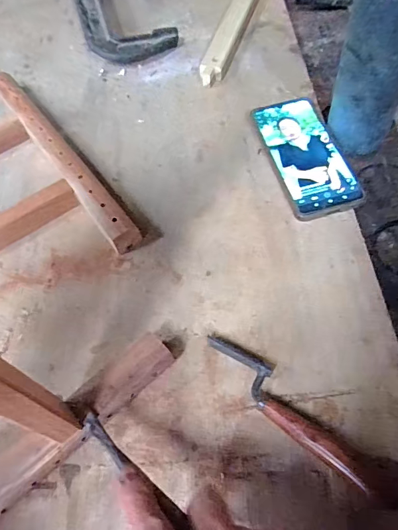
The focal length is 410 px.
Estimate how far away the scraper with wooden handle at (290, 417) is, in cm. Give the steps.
Opposite edges: (218, 335), (369, 495)
Physical size across the view ≈ 17.9 cm
Size in the image = √((369 - 218)² + (495 - 335)²) = 220 px
Distance = focal length · physical size / size in the image = 410 · 17.9 / 220 = 33.4 cm
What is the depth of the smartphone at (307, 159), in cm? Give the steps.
Opposite edges: (282, 102), (333, 212)
Physical size across the view ≈ 14.0 cm
Size in the image = √((333 - 282)² + (212 - 102)²) = 121 px
Distance = focal length · physical size / size in the image = 410 · 14.0 / 121 = 47.4 cm
